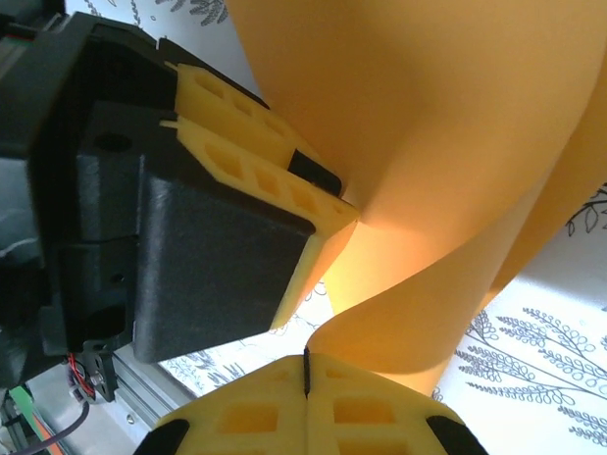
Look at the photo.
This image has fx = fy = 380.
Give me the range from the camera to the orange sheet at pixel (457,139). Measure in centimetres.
10.1cm

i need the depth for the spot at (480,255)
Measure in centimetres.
10.4cm

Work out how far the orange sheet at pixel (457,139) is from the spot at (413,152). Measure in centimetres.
1.3cm

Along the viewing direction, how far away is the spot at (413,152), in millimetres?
110mm

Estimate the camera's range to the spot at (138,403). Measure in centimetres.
35.0cm

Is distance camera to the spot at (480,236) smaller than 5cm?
no

